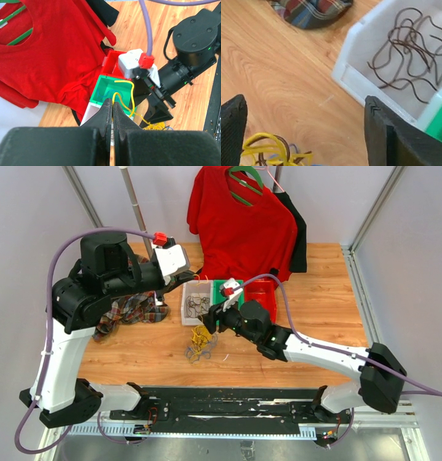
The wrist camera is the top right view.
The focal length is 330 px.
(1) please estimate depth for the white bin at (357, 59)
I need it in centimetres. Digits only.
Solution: 38
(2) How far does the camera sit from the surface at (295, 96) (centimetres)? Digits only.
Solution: 41
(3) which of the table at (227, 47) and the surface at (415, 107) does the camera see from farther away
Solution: table at (227, 47)
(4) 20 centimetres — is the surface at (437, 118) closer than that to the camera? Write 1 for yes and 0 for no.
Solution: 0
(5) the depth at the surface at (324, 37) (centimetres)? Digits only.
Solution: 45
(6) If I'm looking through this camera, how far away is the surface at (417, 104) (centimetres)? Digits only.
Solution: 38
